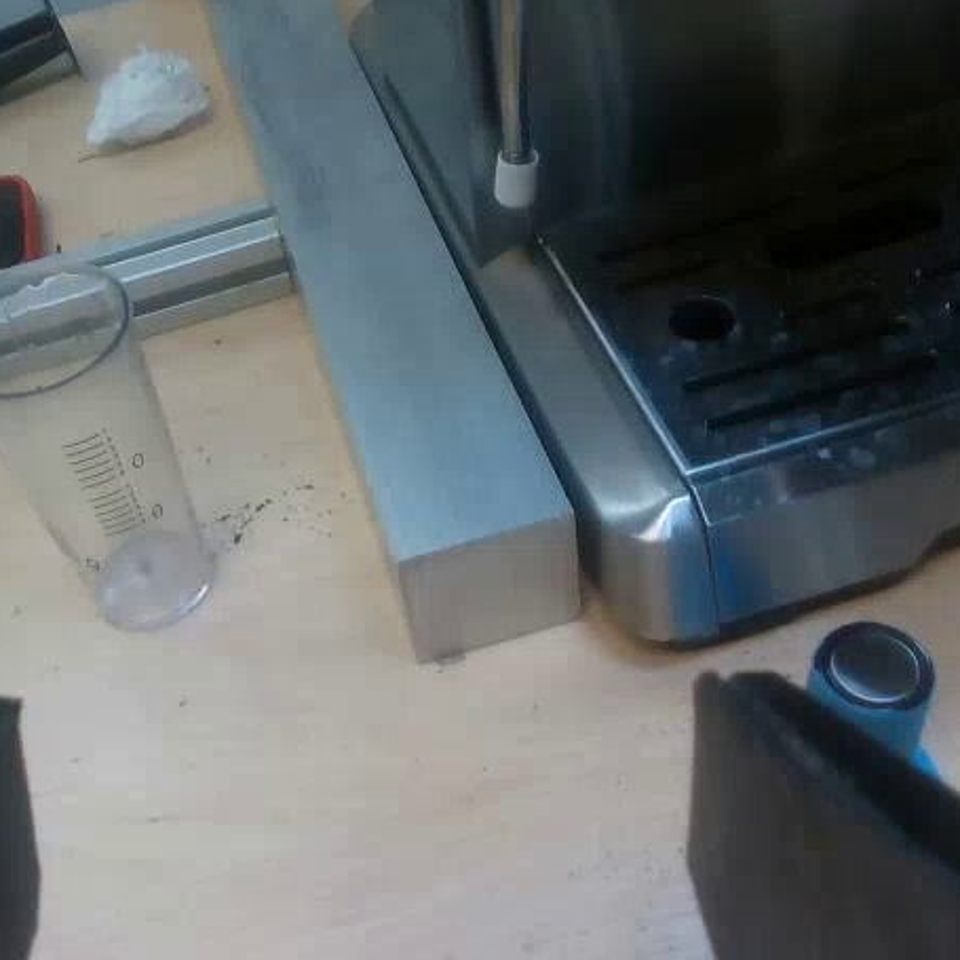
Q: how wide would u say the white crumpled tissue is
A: 5.4 cm
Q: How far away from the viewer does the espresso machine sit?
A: 36.4 cm
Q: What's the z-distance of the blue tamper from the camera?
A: 28.3 cm
